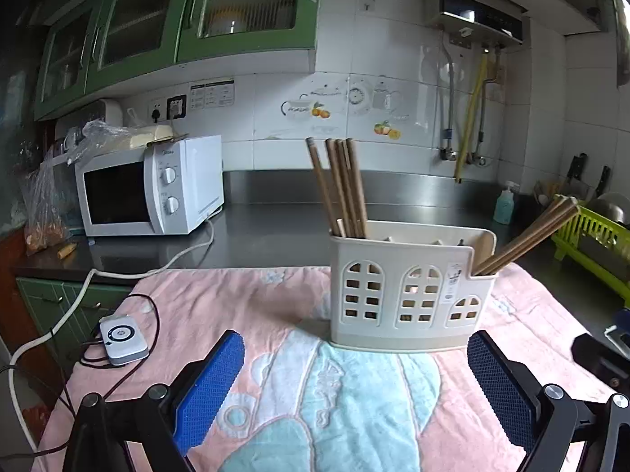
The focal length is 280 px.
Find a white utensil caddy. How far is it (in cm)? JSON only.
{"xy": [404, 288], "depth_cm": 28.7}
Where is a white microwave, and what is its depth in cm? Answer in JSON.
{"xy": [156, 189], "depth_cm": 54.5}
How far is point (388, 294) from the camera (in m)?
0.291
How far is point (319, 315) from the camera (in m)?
0.381
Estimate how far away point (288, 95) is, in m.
0.827
